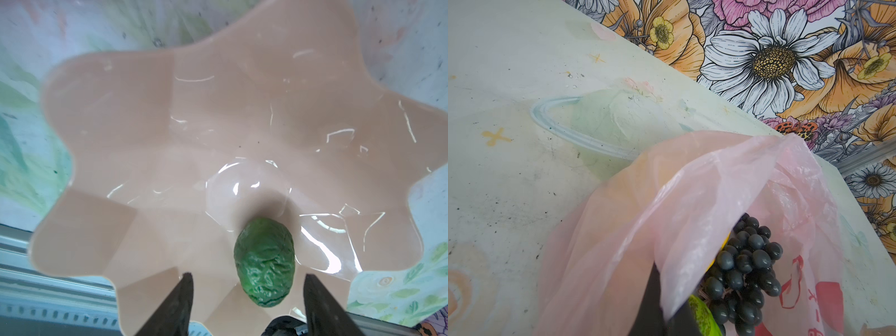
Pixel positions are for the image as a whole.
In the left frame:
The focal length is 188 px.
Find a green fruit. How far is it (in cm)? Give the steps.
Location: (264, 262)
Edge pixels: (235, 263), (294, 261)
Span in the image = sqrt((294 - 235)**2 + (263 - 261)**2) = 59 px
Physical span ~ 4.7 cm
Distance from the camera = focal length * physical span / span in the image = 188 * 4.7 / 59 = 15.0 cm
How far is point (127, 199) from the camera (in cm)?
13.8
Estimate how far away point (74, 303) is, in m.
0.227
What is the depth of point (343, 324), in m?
0.062
